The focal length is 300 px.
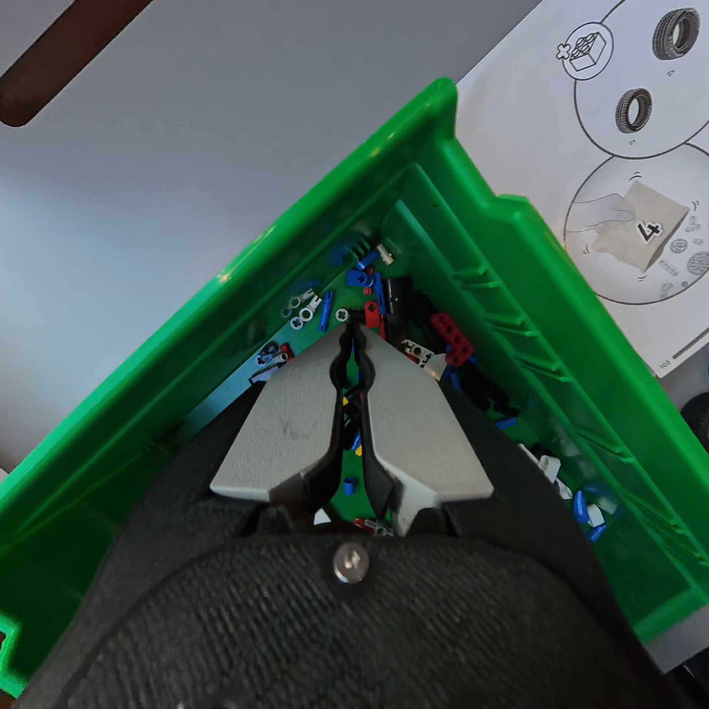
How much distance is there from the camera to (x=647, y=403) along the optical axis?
0.284ft

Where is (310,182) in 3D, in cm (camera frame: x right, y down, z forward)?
(-2.4, -9.5, 16.4)

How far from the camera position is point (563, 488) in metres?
0.197

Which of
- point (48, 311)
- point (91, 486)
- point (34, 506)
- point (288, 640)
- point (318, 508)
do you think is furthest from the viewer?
point (48, 311)

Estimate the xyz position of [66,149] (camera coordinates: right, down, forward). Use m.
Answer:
(-0.149, -0.106, 0.154)

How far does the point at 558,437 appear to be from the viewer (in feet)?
0.543

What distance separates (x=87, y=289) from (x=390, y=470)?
19.8 centimetres

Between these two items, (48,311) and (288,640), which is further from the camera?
(48,311)

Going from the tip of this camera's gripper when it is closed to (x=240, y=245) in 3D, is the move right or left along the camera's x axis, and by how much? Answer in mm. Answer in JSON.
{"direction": "left", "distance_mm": 64}

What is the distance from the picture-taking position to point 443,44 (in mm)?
153

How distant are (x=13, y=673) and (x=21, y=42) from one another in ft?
0.856

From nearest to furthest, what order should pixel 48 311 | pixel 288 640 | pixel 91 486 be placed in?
pixel 288 640 < pixel 91 486 < pixel 48 311

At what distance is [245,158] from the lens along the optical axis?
15.9cm

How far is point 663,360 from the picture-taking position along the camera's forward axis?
0.560ft

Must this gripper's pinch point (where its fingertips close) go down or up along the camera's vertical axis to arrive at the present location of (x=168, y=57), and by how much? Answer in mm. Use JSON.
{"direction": "up", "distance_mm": 133}

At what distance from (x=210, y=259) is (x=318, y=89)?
4.16 inches

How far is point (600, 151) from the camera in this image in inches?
6.26

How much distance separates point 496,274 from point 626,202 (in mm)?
131

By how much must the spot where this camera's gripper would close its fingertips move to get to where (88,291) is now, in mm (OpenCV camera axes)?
(-150, -21, 16)

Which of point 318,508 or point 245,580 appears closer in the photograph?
point 245,580

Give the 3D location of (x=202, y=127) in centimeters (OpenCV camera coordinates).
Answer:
(-7.9, -11.8, 15.5)

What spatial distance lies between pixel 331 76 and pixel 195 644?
216 mm

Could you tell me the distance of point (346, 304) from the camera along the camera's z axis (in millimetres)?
175

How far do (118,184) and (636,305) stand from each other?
0.294 m

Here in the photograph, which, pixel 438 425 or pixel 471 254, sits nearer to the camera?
pixel 438 425

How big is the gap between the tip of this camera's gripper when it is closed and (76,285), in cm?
15.9

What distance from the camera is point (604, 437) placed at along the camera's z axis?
121 millimetres
